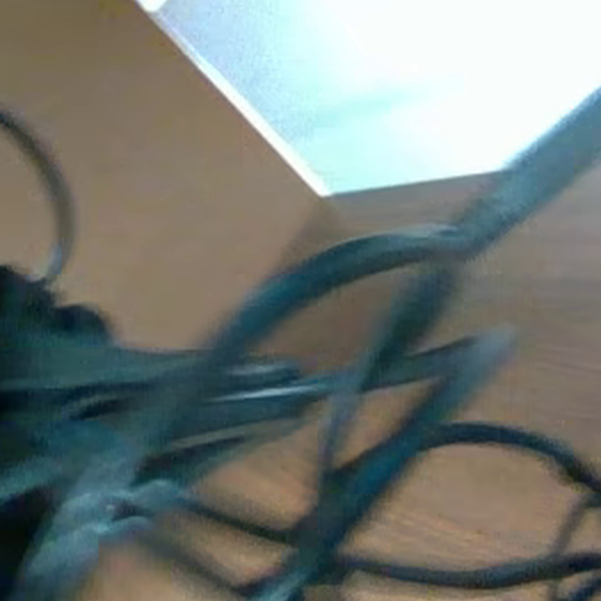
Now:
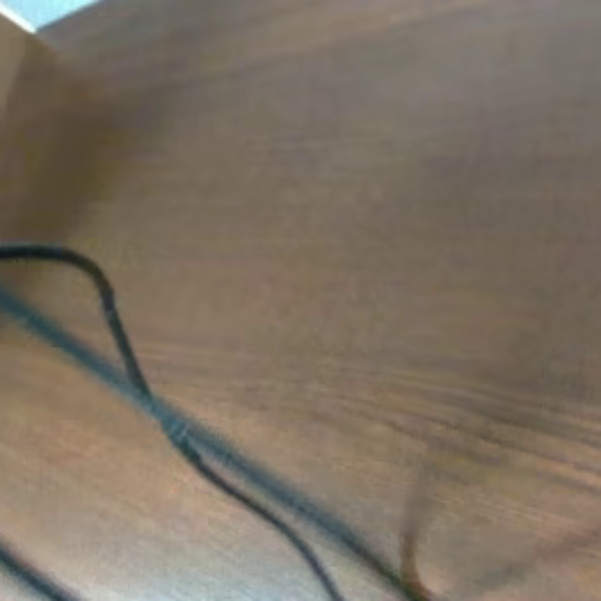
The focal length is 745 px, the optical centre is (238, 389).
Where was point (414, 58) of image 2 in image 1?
out of view
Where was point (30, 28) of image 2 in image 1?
[323, 192]
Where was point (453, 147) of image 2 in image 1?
out of view
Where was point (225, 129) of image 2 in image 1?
[511, 329]
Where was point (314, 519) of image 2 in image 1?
out of view
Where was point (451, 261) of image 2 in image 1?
out of view
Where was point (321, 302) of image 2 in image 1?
[594, 519]
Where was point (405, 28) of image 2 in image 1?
out of view
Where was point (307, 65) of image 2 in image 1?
out of view
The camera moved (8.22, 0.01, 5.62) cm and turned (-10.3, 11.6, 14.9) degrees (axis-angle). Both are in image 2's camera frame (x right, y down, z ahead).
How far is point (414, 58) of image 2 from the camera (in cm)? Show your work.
Same point in image 1: out of view, so can't triangulate
Estimated depth ≈ 47.6 cm
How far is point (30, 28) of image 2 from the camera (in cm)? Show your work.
Same point in image 1: (323, 192)
Lens distortion: small
With the camera's turn undone = (323, 192) rotated by (10.3, -11.6, -14.9) degrees = (98, 43)
Parallax in x = 98 − 30 = 68 px
Pixels from centre = 98 − 238 = -140 px
Depth = (focal length × move right − pixels from centre × move ahead) / parallax = (745 × 8.22 − (-140) × 5.62) / 68 = (6123.9 − (-786.8)) / 68 = 6910.7 / 68 = 101.6 cm
